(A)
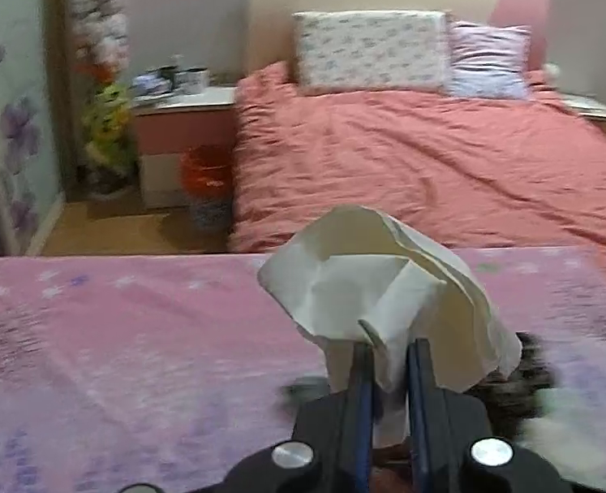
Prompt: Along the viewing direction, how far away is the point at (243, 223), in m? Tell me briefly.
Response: That's 1.21 metres.

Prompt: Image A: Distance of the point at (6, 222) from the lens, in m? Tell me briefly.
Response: 1.48 metres or so.

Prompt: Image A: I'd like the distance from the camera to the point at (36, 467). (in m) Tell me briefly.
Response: Depth: 0.28 metres.

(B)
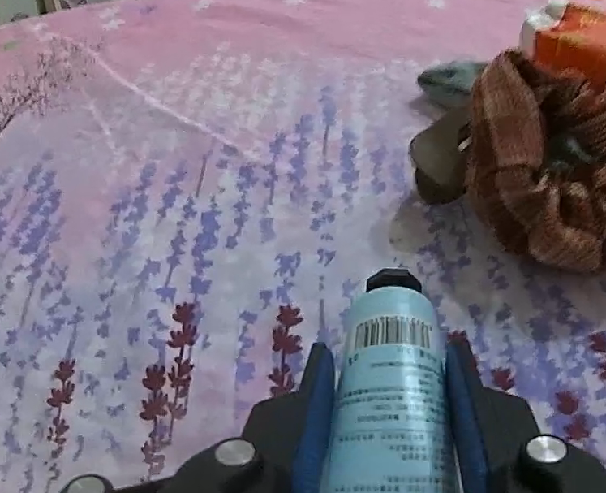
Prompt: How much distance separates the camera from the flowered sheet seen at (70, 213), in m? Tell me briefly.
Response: Looks like 0.21 metres.

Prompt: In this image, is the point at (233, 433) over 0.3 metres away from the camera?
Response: no

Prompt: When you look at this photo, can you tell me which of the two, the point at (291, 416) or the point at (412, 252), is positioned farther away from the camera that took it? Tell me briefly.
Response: The more distant is the point at (412, 252).

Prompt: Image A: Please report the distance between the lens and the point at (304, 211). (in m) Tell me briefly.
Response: 1.14 metres from the camera.

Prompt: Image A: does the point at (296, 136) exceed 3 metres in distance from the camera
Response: no

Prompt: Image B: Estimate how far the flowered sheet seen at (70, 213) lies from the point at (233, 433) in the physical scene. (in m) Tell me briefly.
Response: Looks like 0.13 metres.

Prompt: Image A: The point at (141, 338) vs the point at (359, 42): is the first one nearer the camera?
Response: yes

